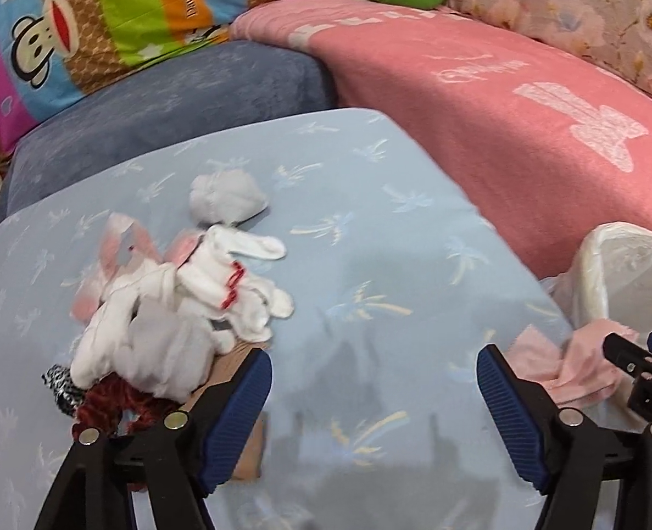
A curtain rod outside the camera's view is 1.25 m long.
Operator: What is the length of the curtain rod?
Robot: 1.25 m
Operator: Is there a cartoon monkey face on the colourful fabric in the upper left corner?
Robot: Yes, a cartoon monkey face is printed on it.
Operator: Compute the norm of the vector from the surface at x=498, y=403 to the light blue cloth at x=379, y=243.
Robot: About 198 millimetres
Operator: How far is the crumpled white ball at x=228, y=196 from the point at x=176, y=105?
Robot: About 389 millimetres
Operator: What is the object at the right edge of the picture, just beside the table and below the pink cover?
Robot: It is a bin with a whitish plastic liner.
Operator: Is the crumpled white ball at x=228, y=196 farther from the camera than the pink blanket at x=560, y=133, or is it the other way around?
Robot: The pink blanket
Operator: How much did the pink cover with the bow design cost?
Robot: The photo can't tell us what the pink cover cost.
